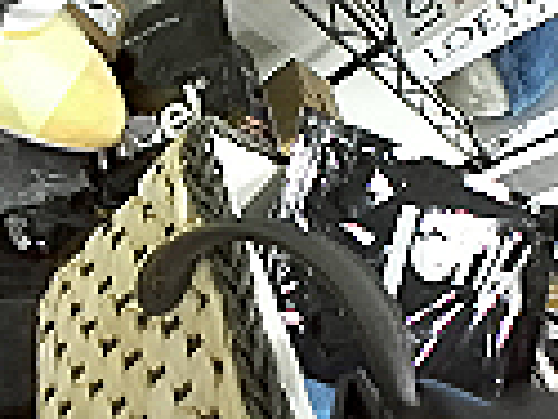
Find the distance between point (158, 149) and the camera.
Approximately 53.3 cm
At what distance from the camera does point (216, 42) appear?
Approximately 54.9 cm
Measure how far point (158, 149) and point (216, 42) are from each other.
Approximately 16.5 cm
